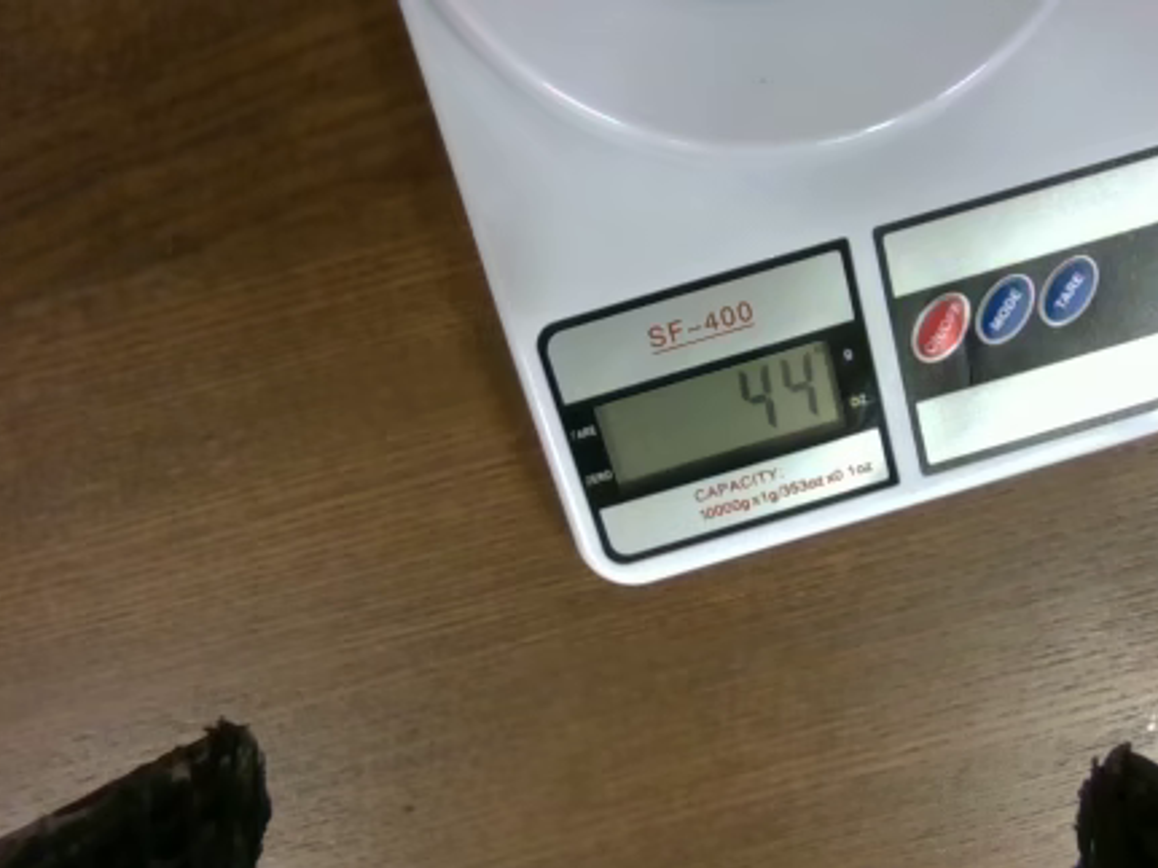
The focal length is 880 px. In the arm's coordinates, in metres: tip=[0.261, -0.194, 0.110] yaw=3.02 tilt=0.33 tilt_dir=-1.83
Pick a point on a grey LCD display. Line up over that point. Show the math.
Grey LCD display: at (761, 401)
Spot straight below the gripper: (664, 573)
Error right in the image ≈ 0.021 m
Error up in the image ≈ 0.040 m
Image right, in the arm's axes = (cos(yaw), sin(yaw)) = (cos(3.02), sin(3.02)) = (-0.993, 0.121)
Image up, in the arm's axes = (-sin(yaw), cos(yaw)) = (-0.121, -0.993)
Move = error right × image right + error up × image up = 0.021 × (-0.993, 0.121) + 0.040 × (-0.121, -0.993) = (-0.026, -0.037) m
New position = tip + move = (0.261, -0.194) + (-0.026, -0.037) = (0.235, -0.231) m
Distance to move = √((-0.026)² + (-0.037)²) = 0.045 m
Lined up before the move (within 0.02 m)? 0.045 ≥ 0.02, so no
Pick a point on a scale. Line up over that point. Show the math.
Scale: at (839, 210)
Spot straight below the gripper: (664, 573)
Error right in the image ≈ 0.036 m
Error up in the image ≈ 0.079 m
Image right, in the arm's axes = (cos(yaw), sin(yaw)) = (cos(3.02), sin(3.02)) = (-0.993, 0.121)
Image up, in the arm's axes = (-sin(yaw), cos(yaw)) = (-0.121, -0.993)
Move = error right × image right + error up × image up = 0.036 × (-0.993, 0.121) + 0.079 × (-0.121, -0.993) = (-0.045, -0.074) m
New position = tip + move = (0.261, -0.194) + (-0.045, -0.074) = (0.216, -0.268) m
Distance to move = √((-0.045)² + (-0.074)²) = 0.087 m
Lined up before the move (within 0.02 m)? 0.087 ≥ 0.02, so no
